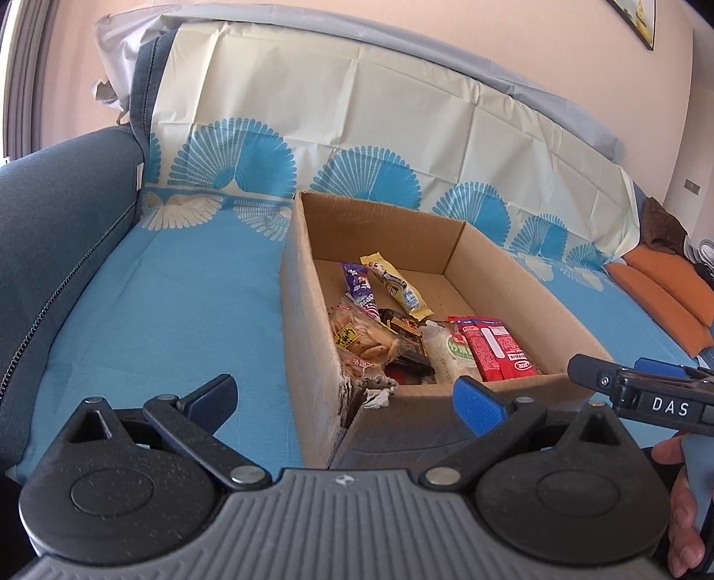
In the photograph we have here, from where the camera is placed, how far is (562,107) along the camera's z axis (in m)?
0.787

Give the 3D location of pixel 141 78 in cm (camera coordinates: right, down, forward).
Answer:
(-42.0, -44.9, 46.6)

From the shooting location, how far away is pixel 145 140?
0.522 m

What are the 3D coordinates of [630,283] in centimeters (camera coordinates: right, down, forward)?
(105.8, -5.9, 90.3)

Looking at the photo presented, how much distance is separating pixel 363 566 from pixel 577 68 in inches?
56.12

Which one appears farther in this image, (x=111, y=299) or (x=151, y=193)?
(x=151, y=193)

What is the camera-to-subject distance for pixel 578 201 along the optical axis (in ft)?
2.889

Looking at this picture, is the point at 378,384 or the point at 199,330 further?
the point at 199,330

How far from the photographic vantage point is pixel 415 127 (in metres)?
0.678

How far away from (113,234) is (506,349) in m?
0.588

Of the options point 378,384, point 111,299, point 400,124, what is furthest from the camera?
point 400,124

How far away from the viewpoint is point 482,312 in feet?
1.494

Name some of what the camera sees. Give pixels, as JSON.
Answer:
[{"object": "dark blue armrest", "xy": [57, 232]}]

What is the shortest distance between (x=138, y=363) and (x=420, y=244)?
0.428m

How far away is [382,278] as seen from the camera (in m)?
0.448

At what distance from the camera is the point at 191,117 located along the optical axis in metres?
0.535

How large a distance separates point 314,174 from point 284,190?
2.78 inches

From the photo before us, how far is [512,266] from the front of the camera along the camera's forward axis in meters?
0.406
